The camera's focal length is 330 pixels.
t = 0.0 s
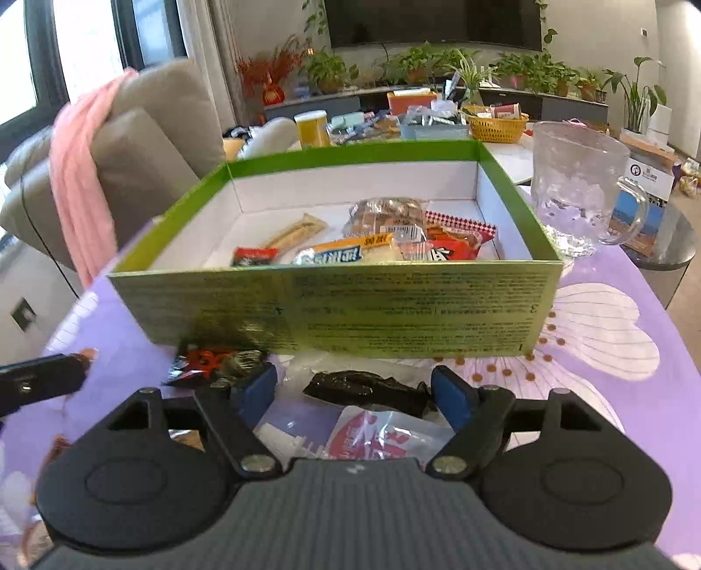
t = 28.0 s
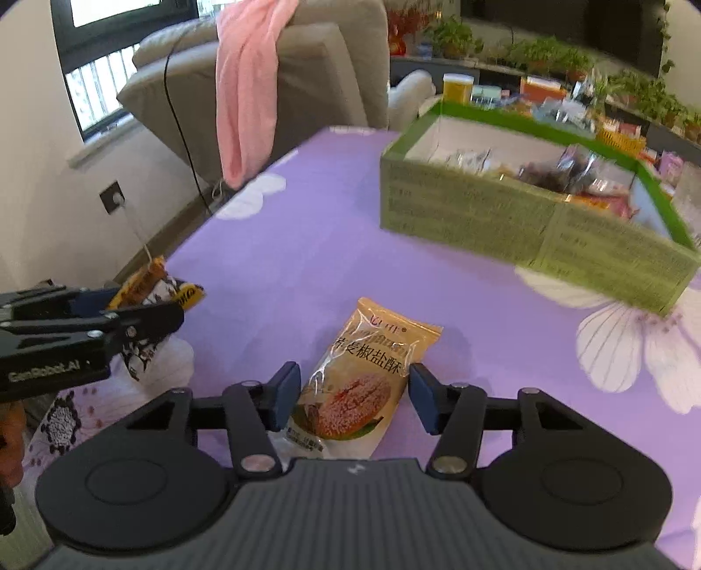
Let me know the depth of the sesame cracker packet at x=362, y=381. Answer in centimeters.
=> ~13.4 cm
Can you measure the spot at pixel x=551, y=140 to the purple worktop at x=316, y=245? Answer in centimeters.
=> ~31.4 cm
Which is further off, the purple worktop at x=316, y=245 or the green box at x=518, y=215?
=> The purple worktop
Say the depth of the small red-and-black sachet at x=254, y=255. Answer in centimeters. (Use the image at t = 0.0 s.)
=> ~26.0 cm
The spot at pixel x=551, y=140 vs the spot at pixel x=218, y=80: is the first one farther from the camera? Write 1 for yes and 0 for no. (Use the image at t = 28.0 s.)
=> 0
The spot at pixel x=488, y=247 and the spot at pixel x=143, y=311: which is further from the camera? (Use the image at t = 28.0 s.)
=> The spot at pixel x=488, y=247
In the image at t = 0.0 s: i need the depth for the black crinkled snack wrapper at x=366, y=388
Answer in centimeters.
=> ~15.0 cm
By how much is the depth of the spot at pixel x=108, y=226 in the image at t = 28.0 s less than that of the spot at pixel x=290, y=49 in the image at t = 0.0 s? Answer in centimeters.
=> 101.5 cm
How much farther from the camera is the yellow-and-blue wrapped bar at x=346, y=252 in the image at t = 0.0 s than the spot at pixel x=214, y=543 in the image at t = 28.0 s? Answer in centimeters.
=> 15.0 cm
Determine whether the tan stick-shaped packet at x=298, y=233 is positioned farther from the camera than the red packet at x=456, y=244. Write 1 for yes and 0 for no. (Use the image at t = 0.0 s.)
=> 1
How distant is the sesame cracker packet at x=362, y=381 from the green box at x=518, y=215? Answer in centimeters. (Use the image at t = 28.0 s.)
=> ~16.4 cm
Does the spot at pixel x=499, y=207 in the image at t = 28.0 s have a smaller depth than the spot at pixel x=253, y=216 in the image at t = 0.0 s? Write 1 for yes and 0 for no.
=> 1
